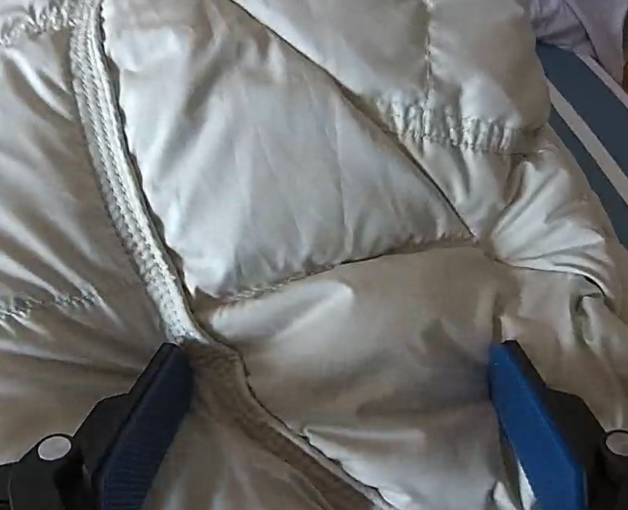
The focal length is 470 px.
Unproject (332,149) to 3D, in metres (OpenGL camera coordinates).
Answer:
(0.004, 0.025, -0.110)

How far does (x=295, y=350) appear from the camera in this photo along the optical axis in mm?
107

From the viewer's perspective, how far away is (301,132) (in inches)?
4.29

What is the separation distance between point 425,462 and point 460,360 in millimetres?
25

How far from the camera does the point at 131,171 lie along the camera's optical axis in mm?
108

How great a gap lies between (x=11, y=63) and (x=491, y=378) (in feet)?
0.501

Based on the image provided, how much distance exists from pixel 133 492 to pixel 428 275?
0.081m

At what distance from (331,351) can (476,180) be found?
2.29 inches

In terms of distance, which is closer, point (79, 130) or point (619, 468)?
point (619, 468)

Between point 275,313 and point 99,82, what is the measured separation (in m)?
0.074

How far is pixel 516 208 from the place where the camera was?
12.2 cm

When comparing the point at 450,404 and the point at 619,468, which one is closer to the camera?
the point at 619,468

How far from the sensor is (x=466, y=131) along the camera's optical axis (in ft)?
0.384

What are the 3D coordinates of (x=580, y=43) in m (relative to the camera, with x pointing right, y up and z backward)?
(0.339, 0.267, -0.488)

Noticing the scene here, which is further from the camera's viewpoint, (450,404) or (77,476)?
(450,404)

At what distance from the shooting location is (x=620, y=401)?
9.9cm

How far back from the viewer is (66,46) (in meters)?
0.107

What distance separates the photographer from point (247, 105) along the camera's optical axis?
10.8 centimetres

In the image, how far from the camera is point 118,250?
10.9 centimetres

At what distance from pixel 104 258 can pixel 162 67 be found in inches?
1.92

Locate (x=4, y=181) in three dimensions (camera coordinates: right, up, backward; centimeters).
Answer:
(-7.8, 1.7, -9.9)
